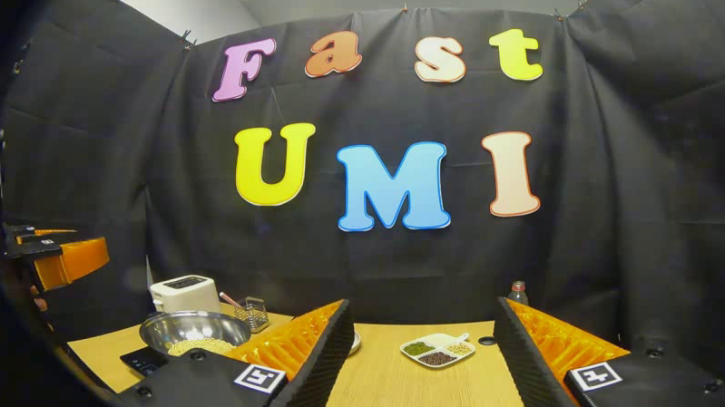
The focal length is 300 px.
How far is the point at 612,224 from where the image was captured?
0.636 m

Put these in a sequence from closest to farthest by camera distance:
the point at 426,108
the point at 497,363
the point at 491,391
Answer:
the point at 491,391 < the point at 497,363 < the point at 426,108

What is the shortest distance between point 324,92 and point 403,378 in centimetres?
102.1

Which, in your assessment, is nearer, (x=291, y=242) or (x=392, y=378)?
(x=392, y=378)

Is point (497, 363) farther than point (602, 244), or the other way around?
point (602, 244)

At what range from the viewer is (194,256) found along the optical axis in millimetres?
1015

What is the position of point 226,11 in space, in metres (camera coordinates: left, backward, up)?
(1.422, -1.921, 1.928)

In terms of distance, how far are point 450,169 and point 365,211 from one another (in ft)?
1.015

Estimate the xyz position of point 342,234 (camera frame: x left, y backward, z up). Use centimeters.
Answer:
(6.6, -93.5, -11.3)

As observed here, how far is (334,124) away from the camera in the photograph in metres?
0.962

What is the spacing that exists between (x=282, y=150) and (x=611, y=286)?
122.3cm

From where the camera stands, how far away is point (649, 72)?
0.422 metres

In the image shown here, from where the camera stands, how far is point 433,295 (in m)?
0.863

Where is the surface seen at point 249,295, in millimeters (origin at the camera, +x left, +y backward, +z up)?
(439, -988, -387)

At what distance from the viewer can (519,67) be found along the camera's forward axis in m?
0.822

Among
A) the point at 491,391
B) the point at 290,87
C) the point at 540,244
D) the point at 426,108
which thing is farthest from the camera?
the point at 290,87

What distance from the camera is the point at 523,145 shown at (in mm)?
806

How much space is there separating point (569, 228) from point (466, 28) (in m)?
0.943

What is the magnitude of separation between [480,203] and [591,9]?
0.996m

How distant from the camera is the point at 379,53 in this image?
96.1 cm

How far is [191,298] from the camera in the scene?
0.683m

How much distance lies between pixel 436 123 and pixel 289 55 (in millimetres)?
705

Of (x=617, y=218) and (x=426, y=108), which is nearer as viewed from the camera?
(x=617, y=218)
